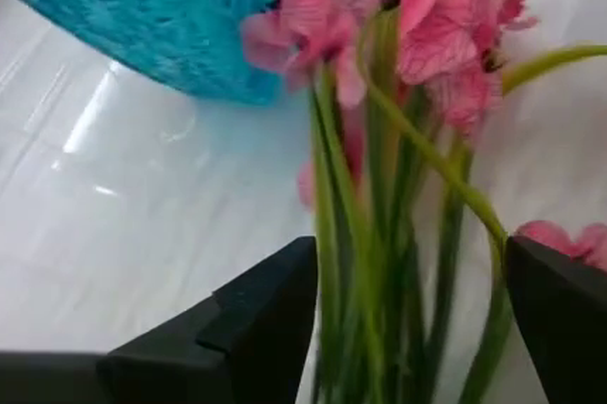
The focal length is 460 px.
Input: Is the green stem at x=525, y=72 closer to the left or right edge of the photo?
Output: Right.
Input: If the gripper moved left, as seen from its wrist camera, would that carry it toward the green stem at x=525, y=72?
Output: No.
